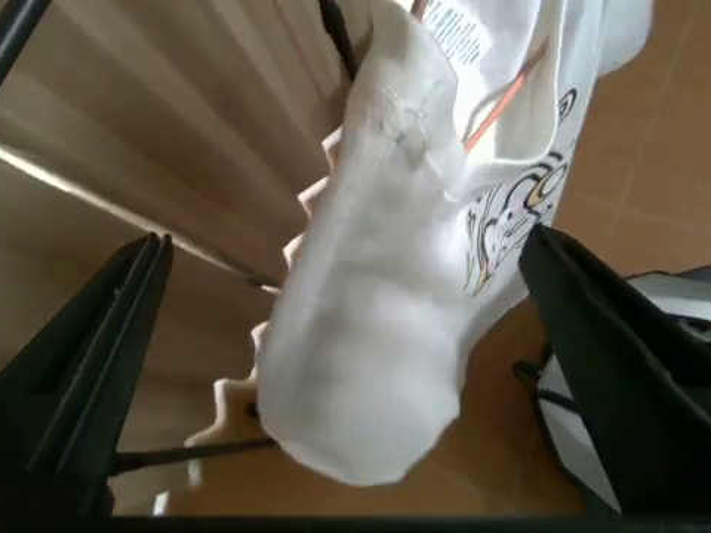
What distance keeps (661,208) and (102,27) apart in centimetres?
134.7

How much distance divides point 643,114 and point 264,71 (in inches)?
41.24

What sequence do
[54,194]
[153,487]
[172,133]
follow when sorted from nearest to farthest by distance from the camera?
1. [54,194]
2. [172,133]
3. [153,487]

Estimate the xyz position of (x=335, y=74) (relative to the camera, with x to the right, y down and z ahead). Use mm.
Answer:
(-62, -555, 1393)

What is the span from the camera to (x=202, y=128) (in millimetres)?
996

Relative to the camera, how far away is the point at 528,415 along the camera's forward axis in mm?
1277

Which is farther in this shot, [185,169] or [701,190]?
[701,190]

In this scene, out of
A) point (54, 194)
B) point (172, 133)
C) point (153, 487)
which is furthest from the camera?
point (153, 487)

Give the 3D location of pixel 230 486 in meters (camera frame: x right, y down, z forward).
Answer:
(-0.381, 0.666, 1.424)

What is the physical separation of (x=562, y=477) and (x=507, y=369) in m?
0.28

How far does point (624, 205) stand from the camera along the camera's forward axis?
135.0 cm

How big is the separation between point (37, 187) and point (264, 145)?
674 millimetres

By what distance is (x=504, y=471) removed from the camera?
1.25 meters

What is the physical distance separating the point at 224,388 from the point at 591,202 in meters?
1.18

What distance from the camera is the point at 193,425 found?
1.35 metres

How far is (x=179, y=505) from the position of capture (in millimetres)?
1424

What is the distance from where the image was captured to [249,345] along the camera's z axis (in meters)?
1.49

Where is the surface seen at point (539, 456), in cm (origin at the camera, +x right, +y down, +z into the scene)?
(45.5, 47.6, 124.7)

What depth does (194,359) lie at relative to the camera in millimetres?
1229

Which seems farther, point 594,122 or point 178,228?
point 594,122

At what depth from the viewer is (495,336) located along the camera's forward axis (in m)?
1.34

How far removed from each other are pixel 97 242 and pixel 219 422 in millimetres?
811
